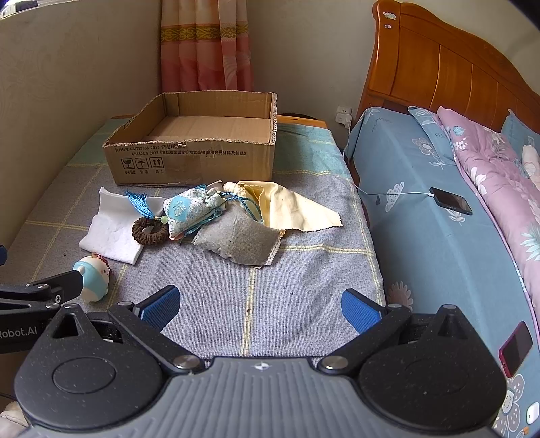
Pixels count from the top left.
Is the width of the grey pouch shorter than 12 cm? Reply YES or NO.
YES.
Suppose the box seen at (184,142) doesn't move. Would the dark phone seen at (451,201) have to travel farther from the camera or closer to the camera to reach it?
Closer.
Toward which side of the frame must the dark phone be moved to get to the grey pouch? Say left or right.
Left.
which direction in depth does the wooden headboard seen at (426,63) travel to get to the box seen at (184,142): farther from the camera or closer to it?
Closer.
